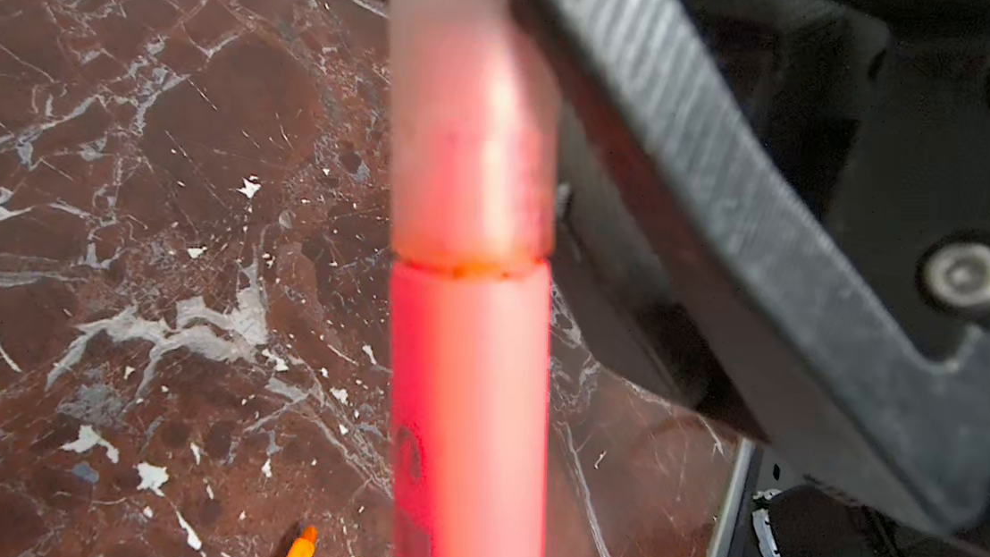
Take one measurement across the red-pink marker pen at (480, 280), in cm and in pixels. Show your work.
Physical size: about 1.4 cm
Endpoints: (391, 281), (549, 280)
Size in pixels = sqrt((549 - 391)^2 + (281 - 280)^2) = 158 px
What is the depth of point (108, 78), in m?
0.291
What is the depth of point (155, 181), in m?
0.275
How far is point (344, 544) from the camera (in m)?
0.238
